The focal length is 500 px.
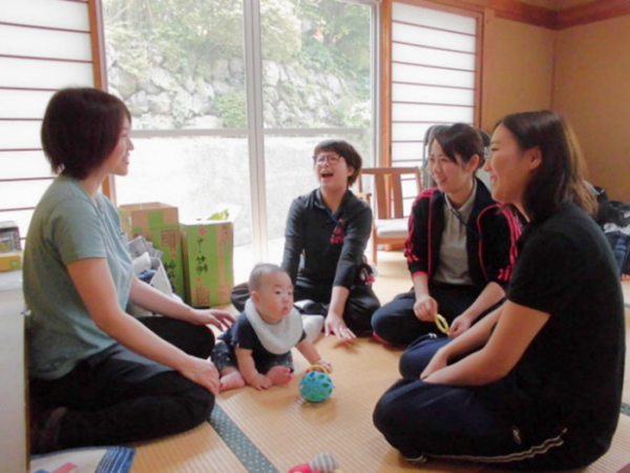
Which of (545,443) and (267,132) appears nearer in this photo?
(545,443)

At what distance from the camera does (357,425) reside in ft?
5.21

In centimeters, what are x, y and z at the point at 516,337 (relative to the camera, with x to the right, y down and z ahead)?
(47, 24, 118)

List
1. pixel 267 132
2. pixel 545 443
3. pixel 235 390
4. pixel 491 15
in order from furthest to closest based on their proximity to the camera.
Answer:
pixel 491 15
pixel 267 132
pixel 235 390
pixel 545 443

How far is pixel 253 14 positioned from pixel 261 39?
181 millimetres

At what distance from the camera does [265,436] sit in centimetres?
154

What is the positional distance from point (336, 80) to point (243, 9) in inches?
37.1

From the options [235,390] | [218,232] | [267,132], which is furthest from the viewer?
[267,132]

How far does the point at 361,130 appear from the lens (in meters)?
4.10

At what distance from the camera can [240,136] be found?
347cm

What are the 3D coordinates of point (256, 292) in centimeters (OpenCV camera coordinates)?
(-22, 21, 185)

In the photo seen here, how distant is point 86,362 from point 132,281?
0.40 metres

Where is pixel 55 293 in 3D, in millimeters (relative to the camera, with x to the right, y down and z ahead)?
(-720, 159, 1387)

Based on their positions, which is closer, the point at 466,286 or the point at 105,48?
the point at 466,286

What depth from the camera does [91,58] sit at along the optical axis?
111 inches

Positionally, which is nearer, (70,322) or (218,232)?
(70,322)

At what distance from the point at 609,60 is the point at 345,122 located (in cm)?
275

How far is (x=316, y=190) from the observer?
2.60 metres

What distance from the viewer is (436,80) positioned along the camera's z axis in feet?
14.4

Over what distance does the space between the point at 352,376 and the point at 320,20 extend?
9.32 feet

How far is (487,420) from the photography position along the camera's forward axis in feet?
4.15

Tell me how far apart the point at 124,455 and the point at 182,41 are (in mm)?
2627

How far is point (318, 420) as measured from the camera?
162 cm
